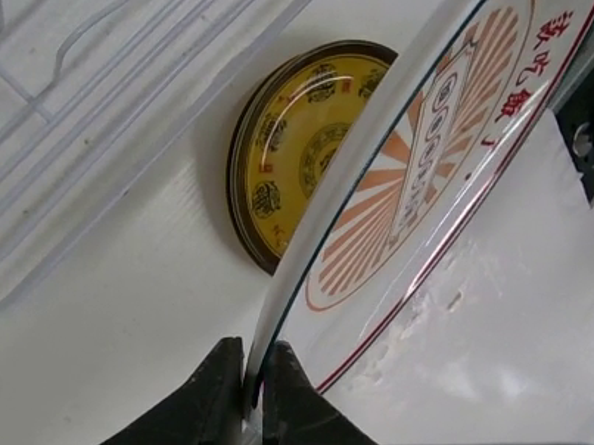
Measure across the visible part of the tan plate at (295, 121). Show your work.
Actual span ≈ 12.4 cm
Edge pixels: (236, 230), (343, 42)
Span in the image = √((343 − 236)² + (230 − 42)²) = 216 px
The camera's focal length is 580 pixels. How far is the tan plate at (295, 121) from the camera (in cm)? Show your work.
Distance from the camera = focal length × actual span / span in the image = 580 × 12.4 / 216 = 33.3 cm
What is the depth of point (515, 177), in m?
0.482
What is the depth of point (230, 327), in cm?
38.4
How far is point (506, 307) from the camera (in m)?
0.531
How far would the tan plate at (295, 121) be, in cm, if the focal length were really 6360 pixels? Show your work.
Distance from the camera = focal length × actual span / span in the image = 6360 × 12.4 / 216 = 365.1 cm
